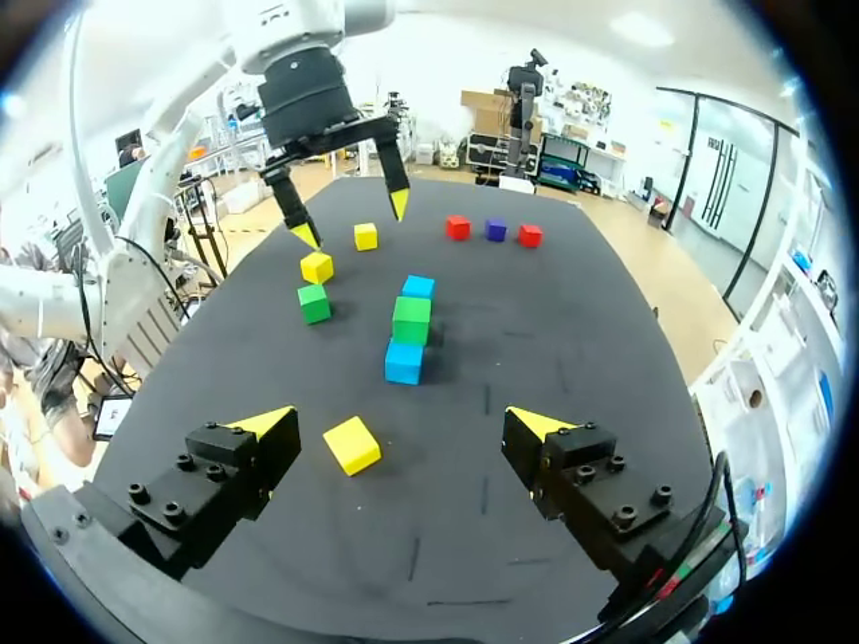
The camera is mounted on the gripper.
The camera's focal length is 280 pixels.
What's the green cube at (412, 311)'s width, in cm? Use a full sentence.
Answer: A gripper closing on the green cube at (412, 311) needs an opening of about 2.9 cm.
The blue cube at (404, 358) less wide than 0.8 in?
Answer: No.
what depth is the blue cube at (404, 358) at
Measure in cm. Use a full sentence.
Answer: Looking through the camera, the blue cube at (404, 358) is about 23.8 cm away.
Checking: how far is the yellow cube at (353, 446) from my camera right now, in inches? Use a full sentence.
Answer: The yellow cube at (353, 446) has a depth from the camera of 7.0 in.
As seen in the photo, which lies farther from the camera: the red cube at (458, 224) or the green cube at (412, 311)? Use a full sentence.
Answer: Comparing how far the red cube at (458, 224) and the green cube at (412, 311) are from the camera, the farther is the red cube.
